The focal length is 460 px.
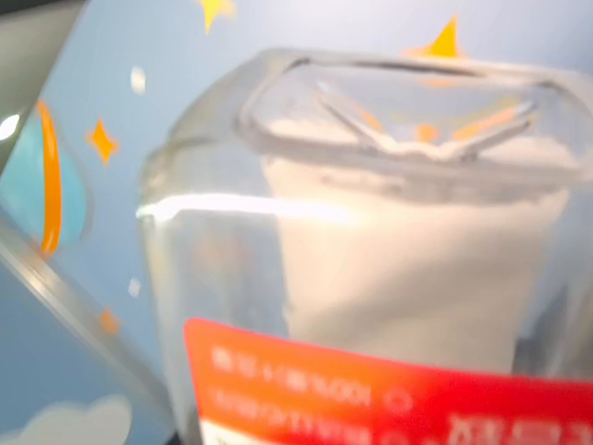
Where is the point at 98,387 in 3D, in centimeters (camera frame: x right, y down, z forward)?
(-32.1, 24.9, 89.0)

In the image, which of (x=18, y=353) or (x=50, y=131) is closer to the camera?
(x=50, y=131)

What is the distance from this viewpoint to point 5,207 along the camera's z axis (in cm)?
81.3

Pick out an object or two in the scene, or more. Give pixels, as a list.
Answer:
- red label [423, 394]

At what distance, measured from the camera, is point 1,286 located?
34.35 inches

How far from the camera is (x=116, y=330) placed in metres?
0.849

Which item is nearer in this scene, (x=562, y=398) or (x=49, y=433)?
(x=562, y=398)

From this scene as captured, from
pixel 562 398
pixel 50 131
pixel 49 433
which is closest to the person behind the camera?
pixel 562 398

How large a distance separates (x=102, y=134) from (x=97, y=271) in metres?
0.242

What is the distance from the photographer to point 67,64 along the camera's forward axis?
596 mm

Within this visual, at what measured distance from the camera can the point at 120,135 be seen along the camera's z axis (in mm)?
613

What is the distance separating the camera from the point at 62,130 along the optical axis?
65.9 cm

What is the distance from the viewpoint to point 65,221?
0.760 metres

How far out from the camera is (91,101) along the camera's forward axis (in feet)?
1.993

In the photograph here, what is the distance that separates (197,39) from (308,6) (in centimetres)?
13.7

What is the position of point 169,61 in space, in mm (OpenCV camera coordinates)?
(-137, -170, 522)

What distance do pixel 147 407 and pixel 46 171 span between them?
42.1 centimetres

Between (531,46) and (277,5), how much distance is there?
0.238 m
